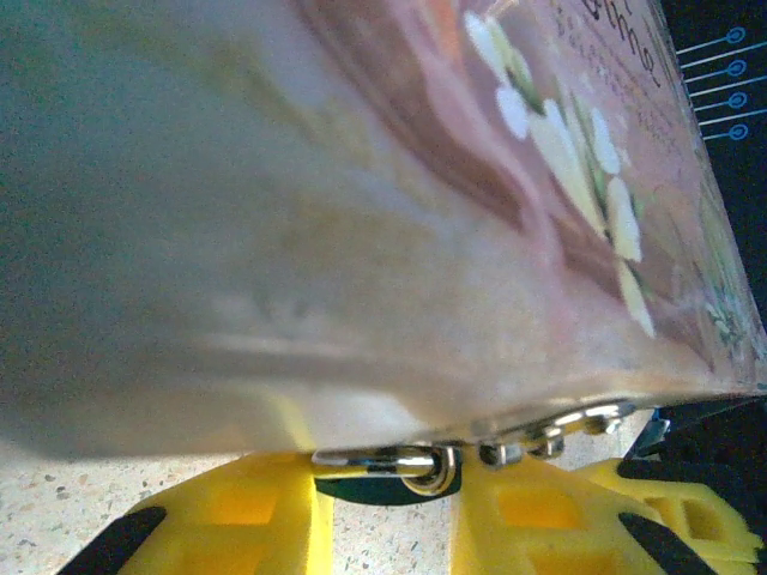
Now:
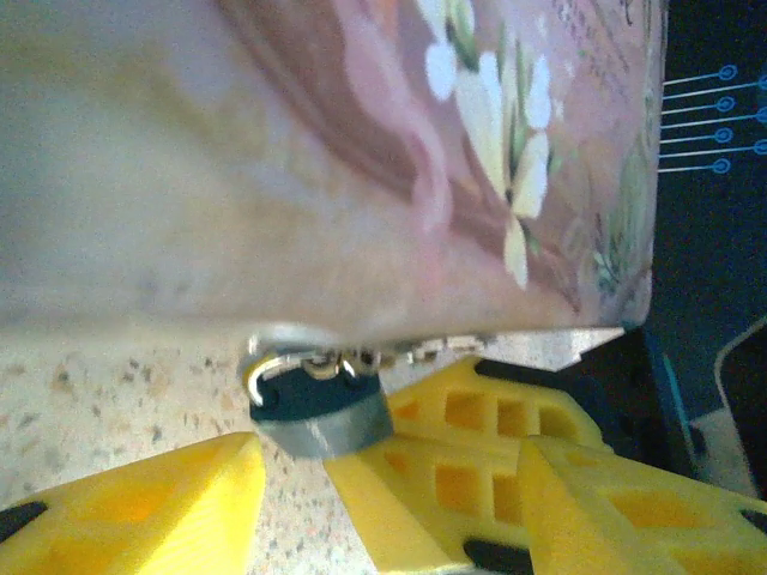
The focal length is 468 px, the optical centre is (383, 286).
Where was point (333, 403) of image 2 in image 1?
moved
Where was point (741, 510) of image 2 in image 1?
on the gripper
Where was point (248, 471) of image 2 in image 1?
moved
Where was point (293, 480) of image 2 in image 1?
hidden
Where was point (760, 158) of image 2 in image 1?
out of view
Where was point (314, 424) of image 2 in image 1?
moved
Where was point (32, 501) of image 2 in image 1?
on the gripper
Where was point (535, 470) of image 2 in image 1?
moved
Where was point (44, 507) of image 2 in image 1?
on the gripper
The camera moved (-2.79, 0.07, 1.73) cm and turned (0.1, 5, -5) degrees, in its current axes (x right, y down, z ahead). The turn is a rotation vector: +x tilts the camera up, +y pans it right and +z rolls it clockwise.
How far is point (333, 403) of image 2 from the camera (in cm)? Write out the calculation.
Match in image 1: it moved, so can't triangulate
Estimated depth ~ 9.2 cm
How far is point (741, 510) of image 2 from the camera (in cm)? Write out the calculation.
Match in image 1: it moves with the camera, so can't triangulate
Estimated depth ~ 6.2 cm
